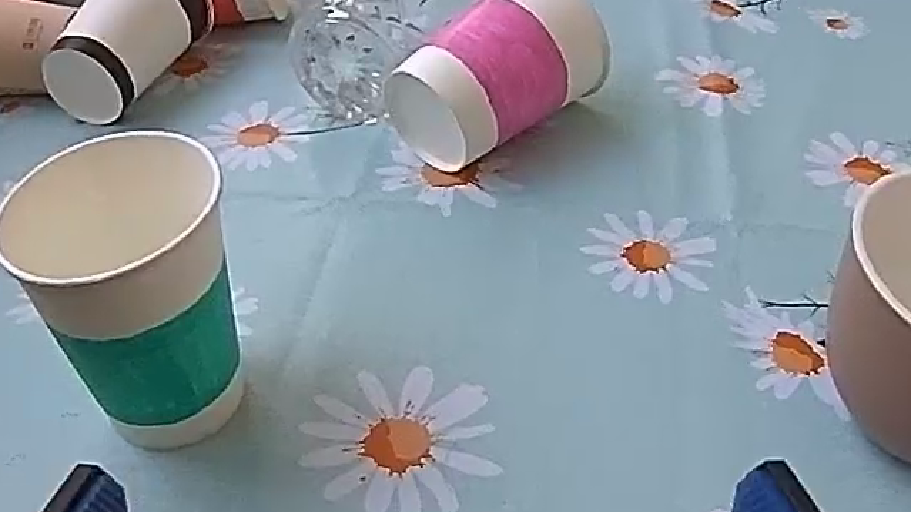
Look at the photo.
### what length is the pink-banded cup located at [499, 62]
Somewhere around 11.1 cm.

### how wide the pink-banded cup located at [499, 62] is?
6.3 cm or so.

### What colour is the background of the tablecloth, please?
Light blue

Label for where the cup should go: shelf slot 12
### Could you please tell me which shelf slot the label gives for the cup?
The label gives shelf slot 12.

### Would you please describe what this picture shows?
Several cups, some upright and some lying on their sides, are on a daisy-patterned tablecloth with a clear faceted item behind them and two blue and black gripper tips at the bottom edge.

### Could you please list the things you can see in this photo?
Paper cups, a clear faceted item, a floral tablecloth, gripper tips

